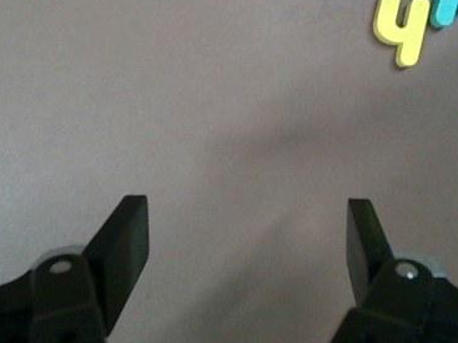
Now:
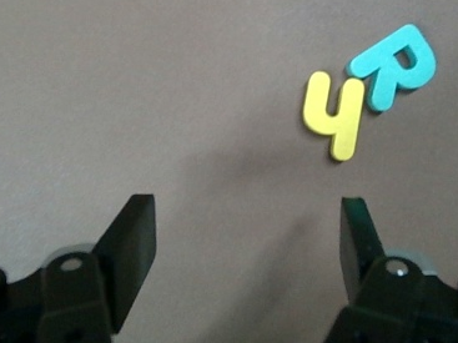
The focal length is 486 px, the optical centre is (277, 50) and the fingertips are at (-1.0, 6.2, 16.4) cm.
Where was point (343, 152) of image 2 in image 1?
[408, 59]
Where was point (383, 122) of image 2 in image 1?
[443, 37]
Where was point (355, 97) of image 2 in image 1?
[421, 13]
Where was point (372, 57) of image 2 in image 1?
out of view
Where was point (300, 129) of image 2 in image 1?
[371, 38]
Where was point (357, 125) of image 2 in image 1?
[422, 36]
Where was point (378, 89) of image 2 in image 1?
[441, 7]
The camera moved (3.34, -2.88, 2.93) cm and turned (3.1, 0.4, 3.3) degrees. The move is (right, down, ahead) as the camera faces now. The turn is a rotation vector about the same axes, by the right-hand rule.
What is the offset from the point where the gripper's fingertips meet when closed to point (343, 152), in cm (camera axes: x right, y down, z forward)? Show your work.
In image 1: (408, 59)
Lens distortion: small
Corrected for the turn = (408, 59) rotated by (-3.1, -0.4, -3.3) degrees = (406, 78)
Shift in y = 78 - 152 = -74 px
Pixels from centre = 78 - 50 = 28 px
Depth = (focal length * move down - pixels from centre * move ahead) / shift = (486 * (-2.88) - 28 * 2.93) / (-74) = (-1399.68 - 82.04) / (-74) = -1481.72 / (-74) = 20.0 cm
Right of the camera = (x - centre x) * depth / focal length = (343 - 277) * 20.0 / 486 = 2.7 cm
Down from the camera = (y - centre y) * depth / focal length = (152 - 50) * 20.0 / 486 = 4.2 cm
From the fingertips = (right, down, depth) - fingertips = (2.7, 4.2, 20.0) - (-1.0, 6.2, 16.4) = (3.7, -2.0, 3.6) cm
Would closing now pinch that exact spot? no
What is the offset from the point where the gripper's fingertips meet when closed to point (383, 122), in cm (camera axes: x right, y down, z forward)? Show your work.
In image 1: (443, 37)
Lens distortion: small
Corrected for the turn = (443, 37) rotated by (-3.1, -0.4, -3.3) degrees = (439, 54)
Shift in y = 54 - 122 = -68 px
Pixels from centre = 54 - 50 = 4 px
Depth = (focal length * move down - pixels from centre * move ahead) / shift = (486 * (-2.88) - 4 * 2.93) / (-68) = (-1399.68 - 11.72) / (-68) = -1411.4 / (-68) = 20.8 cm
Right of the camera = (x - centre x) * depth / focal length = (383 - 277) * 20.8 / 486 = 4.5 cm
Down from the camera = (y - centre y) * depth / focal length = (122 - 50) * 20.8 / 486 = 3.1 cm
From the fingertips = (right, down, depth) - fingertips = (4.5, 3.1, 20.8) - (-1.0, 6.2, 16.4) = (5.5, -3.1, 4.4) cm
Would closing now pinch that exact spot? no
